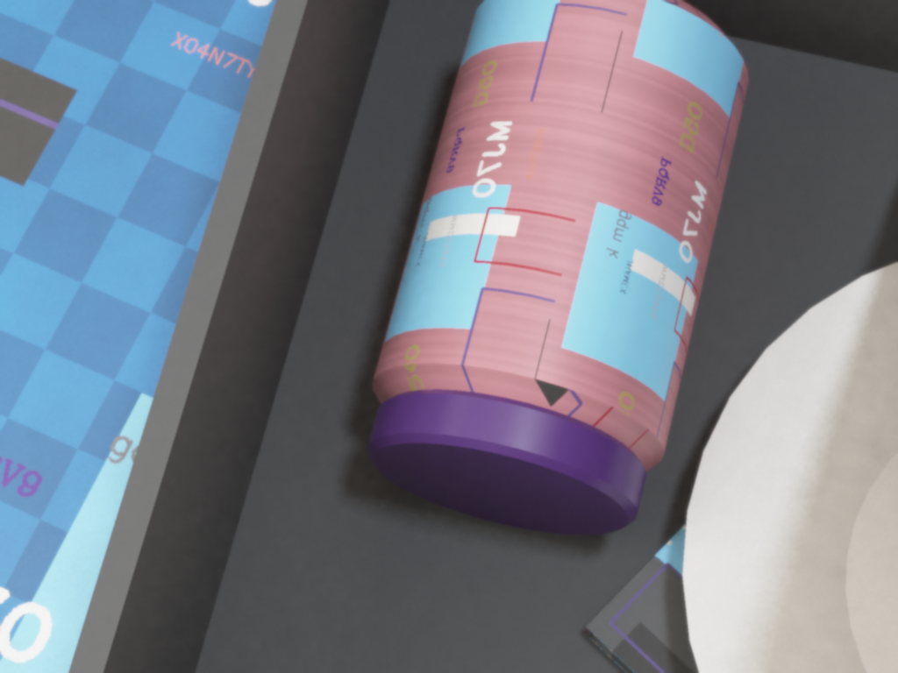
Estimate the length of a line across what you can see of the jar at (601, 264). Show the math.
Actual size: about 7.9 cm
Opposite edges: (417, 222), (701, 287)
Size in the image = sqrt((701 - 417)^2 + (287 - 222)^2) = 291 px
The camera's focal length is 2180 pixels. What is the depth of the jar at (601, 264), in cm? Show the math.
Distance = focal length * actual size / size in the image = 2180 * 7.9 / 291 = 59.2 cm
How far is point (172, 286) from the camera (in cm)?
65.0
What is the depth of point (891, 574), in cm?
59.6
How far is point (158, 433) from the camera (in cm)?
51.0
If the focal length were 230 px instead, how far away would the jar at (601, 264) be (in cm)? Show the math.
Distance = focal length * actual size / size in the image = 230 * 7.9 / 291 = 6.2 cm
